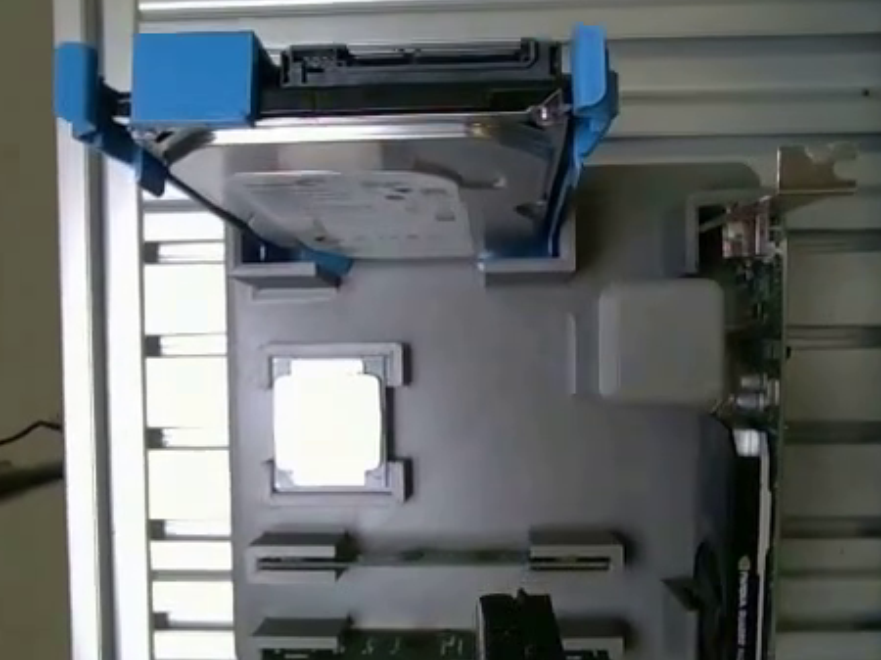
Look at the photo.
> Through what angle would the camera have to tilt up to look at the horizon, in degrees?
82
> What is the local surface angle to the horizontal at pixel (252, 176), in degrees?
89
